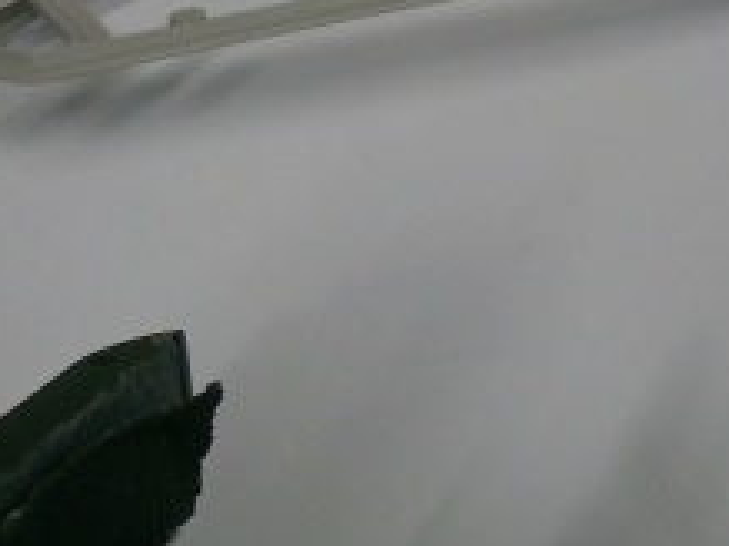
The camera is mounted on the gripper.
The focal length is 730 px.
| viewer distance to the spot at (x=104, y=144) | 22.5 centimeters |
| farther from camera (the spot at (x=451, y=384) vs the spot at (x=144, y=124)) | the spot at (x=144, y=124) |
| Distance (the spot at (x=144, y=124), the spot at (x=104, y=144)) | 1.3 centimeters |
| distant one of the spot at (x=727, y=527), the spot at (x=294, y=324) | the spot at (x=294, y=324) |
